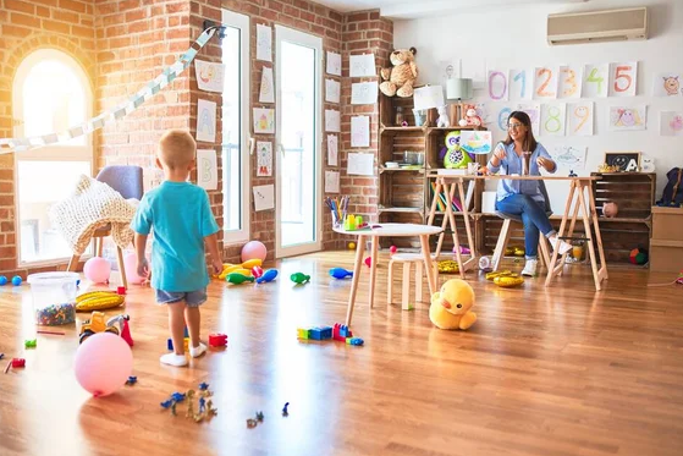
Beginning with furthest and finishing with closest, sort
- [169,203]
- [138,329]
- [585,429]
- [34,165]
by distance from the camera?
[34,165] → [138,329] → [169,203] → [585,429]

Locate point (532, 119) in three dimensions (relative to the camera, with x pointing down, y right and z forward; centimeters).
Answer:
(-98, 172, 686)

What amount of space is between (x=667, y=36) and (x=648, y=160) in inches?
41.1

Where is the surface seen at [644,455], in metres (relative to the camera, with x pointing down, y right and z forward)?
(0.64, 0.85, 2.12)

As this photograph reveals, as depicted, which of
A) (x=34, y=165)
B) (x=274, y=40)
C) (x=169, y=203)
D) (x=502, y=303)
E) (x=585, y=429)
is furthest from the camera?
(x=274, y=40)

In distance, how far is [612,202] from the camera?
21.1ft

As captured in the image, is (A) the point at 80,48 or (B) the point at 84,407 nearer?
(B) the point at 84,407

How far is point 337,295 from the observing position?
468 cm

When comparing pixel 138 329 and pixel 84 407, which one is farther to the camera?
pixel 138 329

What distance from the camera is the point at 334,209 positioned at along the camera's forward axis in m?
4.17

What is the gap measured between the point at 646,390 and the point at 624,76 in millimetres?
4396

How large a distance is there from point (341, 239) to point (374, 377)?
4.72 meters

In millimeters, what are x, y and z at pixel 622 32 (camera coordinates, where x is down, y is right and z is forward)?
(-1627, 2339, 6315)

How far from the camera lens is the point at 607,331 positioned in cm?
373

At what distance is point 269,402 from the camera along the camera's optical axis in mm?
2575

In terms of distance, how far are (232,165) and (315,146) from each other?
1.27 meters

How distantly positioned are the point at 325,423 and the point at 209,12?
389cm

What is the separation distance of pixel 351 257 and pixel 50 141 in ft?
10.0

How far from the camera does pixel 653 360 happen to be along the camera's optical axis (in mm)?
3197

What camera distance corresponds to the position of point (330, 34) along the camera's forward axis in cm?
731

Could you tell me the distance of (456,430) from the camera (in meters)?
2.31

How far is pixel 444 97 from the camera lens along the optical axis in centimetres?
716

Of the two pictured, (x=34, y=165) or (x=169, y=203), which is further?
(x=34, y=165)
